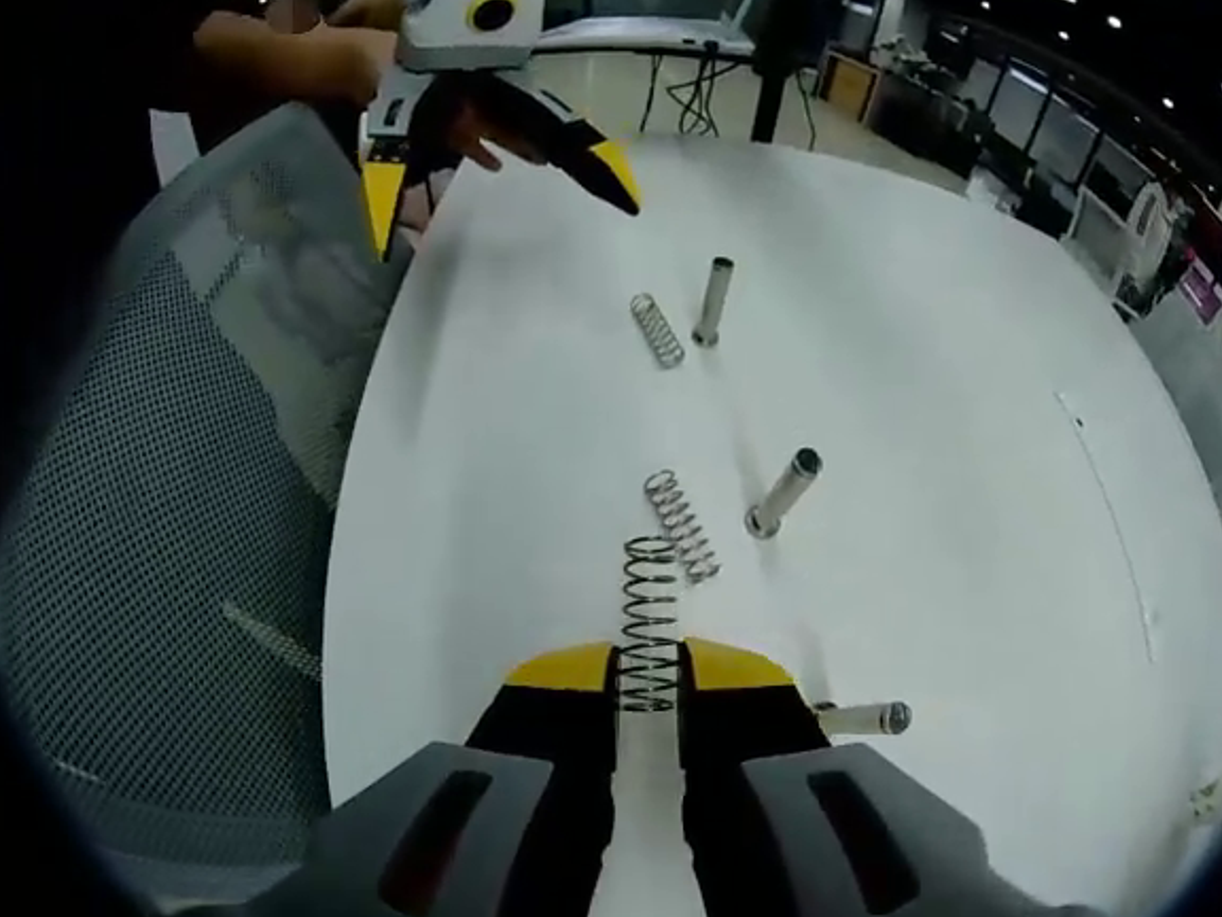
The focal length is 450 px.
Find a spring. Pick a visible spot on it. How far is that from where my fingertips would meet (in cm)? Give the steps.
Where the fingertips would meet: pixel (647, 653), depth ≈ 12.5 cm
Spring: pixel (665, 493), depth ≈ 20.5 cm
Ahead = object depth - fingertip depth = 20.5 - 12.5 = 8.0 cm
Right of the fingertips ≈ 1.0 cm
Down from the fingertips ≈ -4.1 cm
Total distance = sqrt(ahead^2 + right^2 + down^2) = sqrt(8.0^2 + 1.0^2 + (-4.1)^2) = 9.0 cm
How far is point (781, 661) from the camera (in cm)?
16.6
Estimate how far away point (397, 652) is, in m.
0.156
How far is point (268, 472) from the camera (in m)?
0.178
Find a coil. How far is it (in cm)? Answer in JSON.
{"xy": [646, 567], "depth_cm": 18.7}
